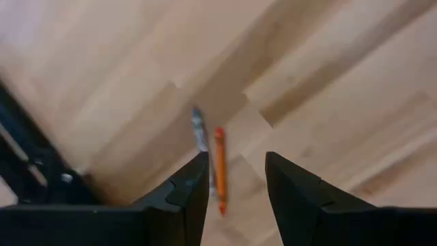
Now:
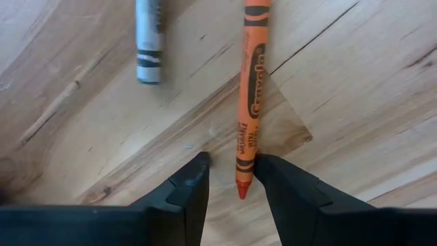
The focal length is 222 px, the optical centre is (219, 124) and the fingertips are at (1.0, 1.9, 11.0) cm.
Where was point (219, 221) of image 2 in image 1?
[226, 231]
